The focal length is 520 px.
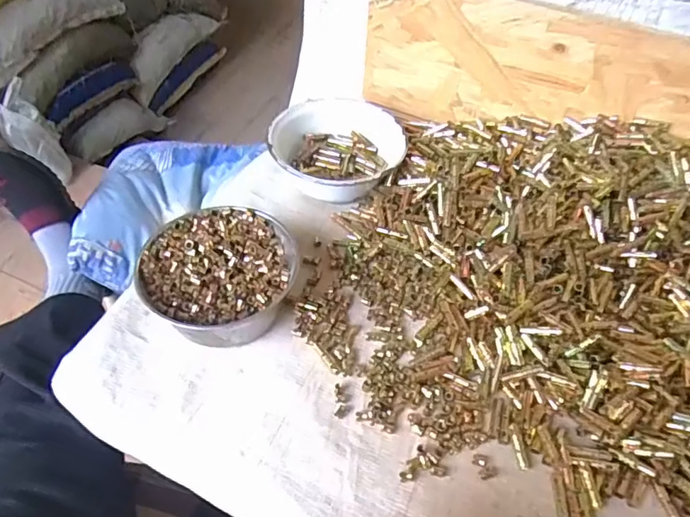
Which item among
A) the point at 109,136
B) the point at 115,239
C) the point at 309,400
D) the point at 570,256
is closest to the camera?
the point at 309,400

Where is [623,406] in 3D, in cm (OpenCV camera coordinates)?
(24.9, 13.2, 46.5)

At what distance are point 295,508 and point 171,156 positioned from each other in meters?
0.696

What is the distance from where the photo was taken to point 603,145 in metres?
0.623

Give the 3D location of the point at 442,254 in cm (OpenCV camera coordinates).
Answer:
(11.4, -0.5, 60.8)

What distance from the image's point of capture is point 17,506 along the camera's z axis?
45.6 centimetres

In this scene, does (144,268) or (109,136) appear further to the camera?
(109,136)

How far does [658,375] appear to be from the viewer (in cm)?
47.5

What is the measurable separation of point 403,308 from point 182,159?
1.830 feet

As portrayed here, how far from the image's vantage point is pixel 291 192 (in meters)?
0.701

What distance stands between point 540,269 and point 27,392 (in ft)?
1.847

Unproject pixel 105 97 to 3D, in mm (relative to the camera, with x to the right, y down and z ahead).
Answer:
(-718, -484, 1557)

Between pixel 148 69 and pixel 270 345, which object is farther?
pixel 148 69

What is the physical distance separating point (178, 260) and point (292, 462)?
9.10 inches

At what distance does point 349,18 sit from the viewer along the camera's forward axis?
0.791 metres

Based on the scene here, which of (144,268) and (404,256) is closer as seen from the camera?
(144,268)

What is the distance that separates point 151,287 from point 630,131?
1.881ft

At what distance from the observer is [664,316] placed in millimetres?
558

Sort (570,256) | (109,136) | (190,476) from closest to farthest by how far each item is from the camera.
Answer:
(190,476) → (570,256) → (109,136)

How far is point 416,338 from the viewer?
0.543 m

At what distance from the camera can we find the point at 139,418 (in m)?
0.480

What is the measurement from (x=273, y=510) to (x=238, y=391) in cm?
11.8

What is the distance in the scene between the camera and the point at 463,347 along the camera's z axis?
0.535m
